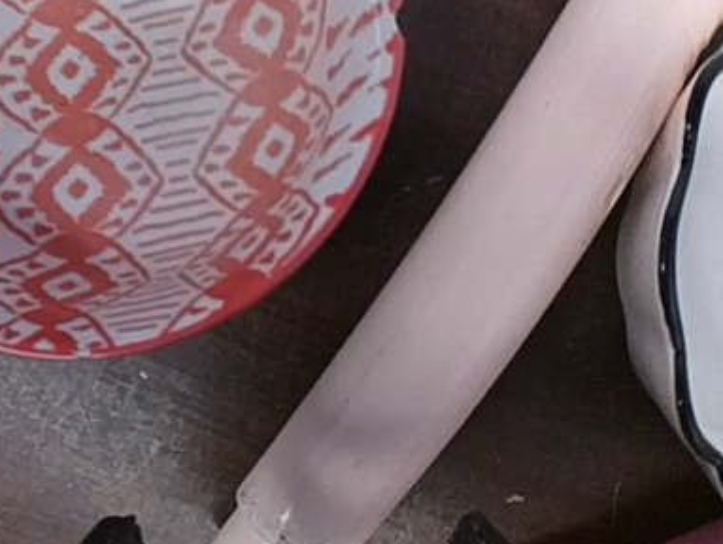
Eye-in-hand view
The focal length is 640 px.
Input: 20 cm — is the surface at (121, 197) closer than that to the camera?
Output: yes
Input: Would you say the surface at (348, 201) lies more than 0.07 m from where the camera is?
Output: yes
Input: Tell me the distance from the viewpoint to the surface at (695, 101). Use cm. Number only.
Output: 11.8
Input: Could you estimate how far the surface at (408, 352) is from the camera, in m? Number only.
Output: 0.131
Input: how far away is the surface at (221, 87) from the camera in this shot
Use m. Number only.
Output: 0.140
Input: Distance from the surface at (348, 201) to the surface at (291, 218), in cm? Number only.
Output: 1.2
